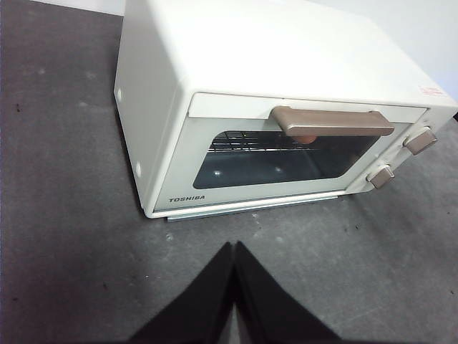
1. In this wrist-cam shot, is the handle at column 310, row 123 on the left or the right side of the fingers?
Right.
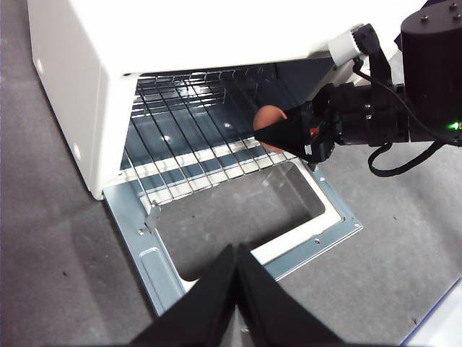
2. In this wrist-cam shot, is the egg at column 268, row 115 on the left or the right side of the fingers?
Right.
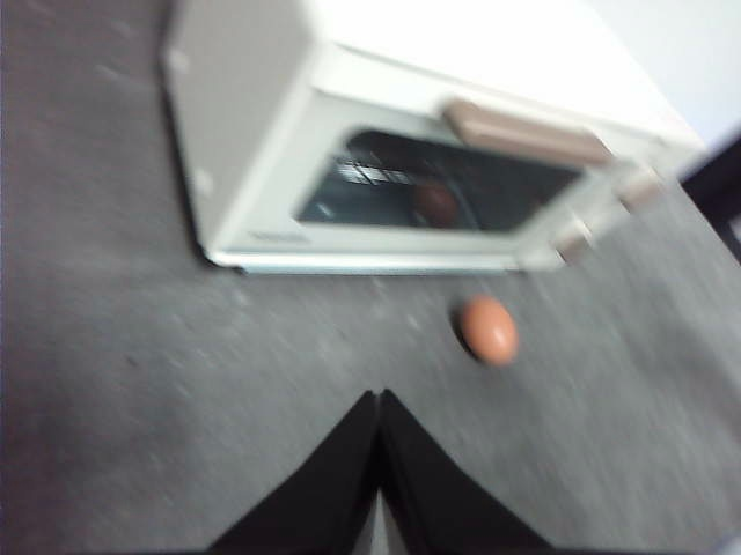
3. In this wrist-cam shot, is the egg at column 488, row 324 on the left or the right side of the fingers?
Right.
